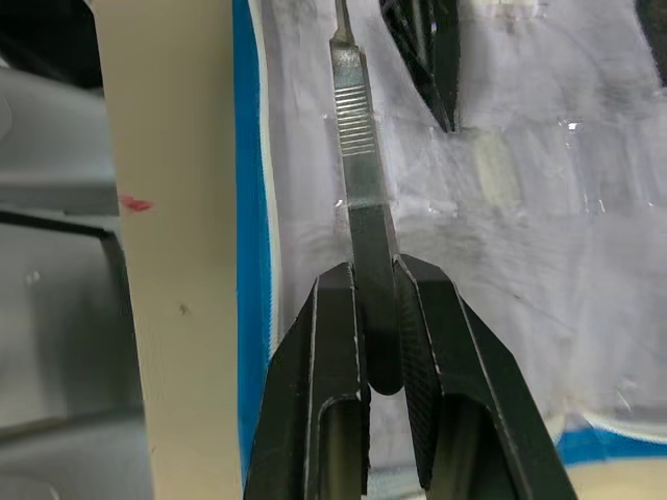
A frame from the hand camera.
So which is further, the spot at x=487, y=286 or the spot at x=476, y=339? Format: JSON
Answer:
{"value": "spot at x=487, y=286"}
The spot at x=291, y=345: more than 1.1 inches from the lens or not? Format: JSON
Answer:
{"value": true}
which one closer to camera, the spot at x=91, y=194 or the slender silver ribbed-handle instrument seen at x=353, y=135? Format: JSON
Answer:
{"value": "slender silver ribbed-handle instrument seen at x=353, y=135"}
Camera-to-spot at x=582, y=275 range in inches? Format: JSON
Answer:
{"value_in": 4.8}
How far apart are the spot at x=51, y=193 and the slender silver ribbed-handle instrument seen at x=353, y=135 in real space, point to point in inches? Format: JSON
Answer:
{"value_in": 10.9}
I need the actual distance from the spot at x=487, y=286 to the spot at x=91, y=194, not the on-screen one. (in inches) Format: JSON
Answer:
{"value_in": 12.4}
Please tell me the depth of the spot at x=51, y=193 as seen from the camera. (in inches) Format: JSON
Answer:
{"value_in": 11.6}
